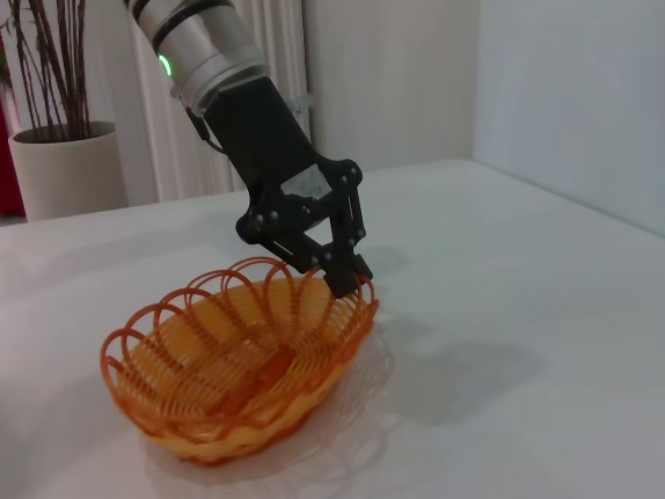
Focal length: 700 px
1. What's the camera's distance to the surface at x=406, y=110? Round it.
Around 153 centimeters
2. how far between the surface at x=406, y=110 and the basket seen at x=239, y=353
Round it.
Around 117 centimeters
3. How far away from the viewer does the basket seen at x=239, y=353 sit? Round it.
Around 44 centimeters
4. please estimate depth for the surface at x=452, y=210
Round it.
Around 72 centimeters
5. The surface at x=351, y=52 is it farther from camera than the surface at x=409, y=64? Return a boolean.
True
